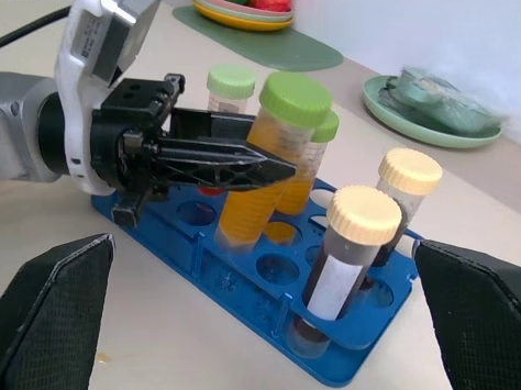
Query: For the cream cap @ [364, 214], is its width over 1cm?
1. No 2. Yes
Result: 2
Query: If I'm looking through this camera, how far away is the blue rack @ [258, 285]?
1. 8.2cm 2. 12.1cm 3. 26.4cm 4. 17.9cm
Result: 3
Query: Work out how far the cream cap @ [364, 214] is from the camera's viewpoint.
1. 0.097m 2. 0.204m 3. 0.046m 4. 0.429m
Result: 2
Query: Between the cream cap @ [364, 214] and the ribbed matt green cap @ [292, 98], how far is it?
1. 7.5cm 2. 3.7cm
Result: 1
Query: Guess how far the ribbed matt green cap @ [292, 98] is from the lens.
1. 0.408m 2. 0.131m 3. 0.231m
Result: 3
